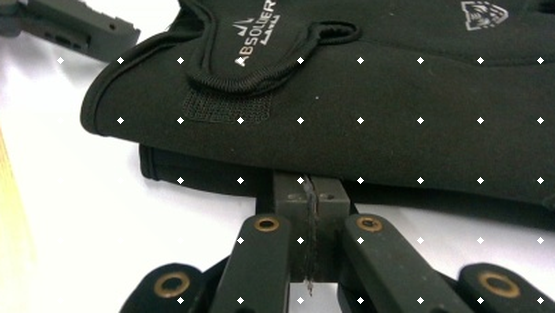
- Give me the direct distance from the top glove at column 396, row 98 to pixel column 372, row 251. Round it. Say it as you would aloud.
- two inches
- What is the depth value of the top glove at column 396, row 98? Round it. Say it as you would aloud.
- three inches
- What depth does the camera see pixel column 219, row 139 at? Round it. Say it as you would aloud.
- three inches
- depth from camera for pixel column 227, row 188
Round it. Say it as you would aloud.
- four inches
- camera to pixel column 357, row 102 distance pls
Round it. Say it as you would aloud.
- three inches
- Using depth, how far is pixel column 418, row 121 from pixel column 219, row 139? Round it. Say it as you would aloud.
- two inches
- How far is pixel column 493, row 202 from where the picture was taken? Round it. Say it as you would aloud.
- four inches
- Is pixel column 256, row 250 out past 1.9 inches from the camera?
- yes
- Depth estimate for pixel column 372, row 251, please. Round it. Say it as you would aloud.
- two inches
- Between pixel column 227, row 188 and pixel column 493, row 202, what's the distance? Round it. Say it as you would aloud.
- four inches
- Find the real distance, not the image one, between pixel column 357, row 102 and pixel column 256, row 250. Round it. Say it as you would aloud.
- two inches
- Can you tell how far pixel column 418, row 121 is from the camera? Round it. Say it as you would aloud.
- three inches
